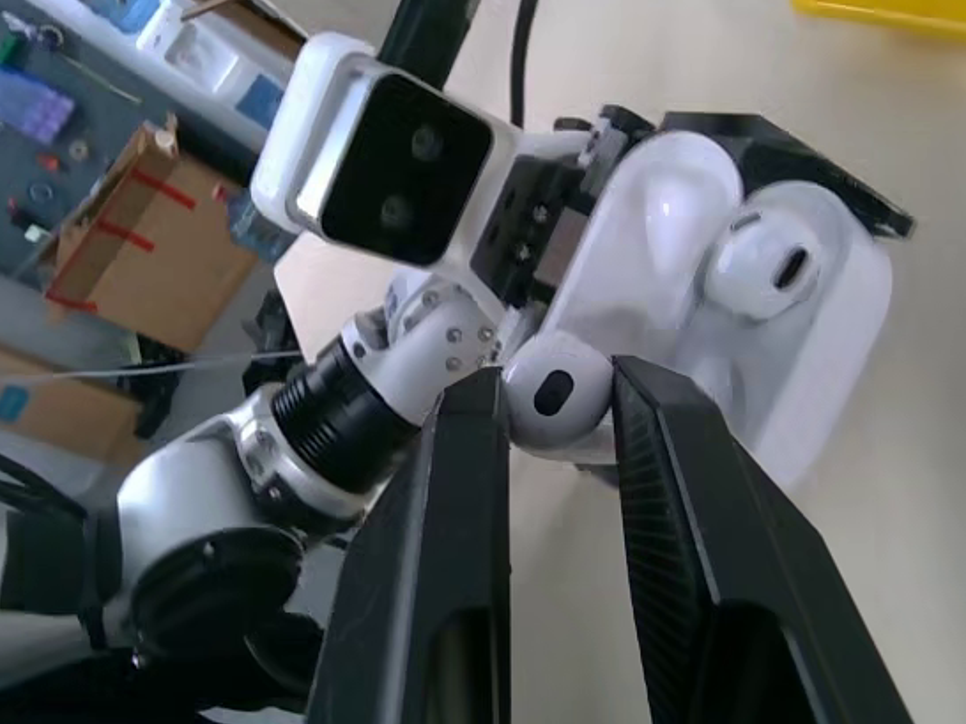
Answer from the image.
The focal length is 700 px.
Can you estimate how wide the earbud seen at 765,266 actually is? Give it in cm.
=> 1.7 centimeters.
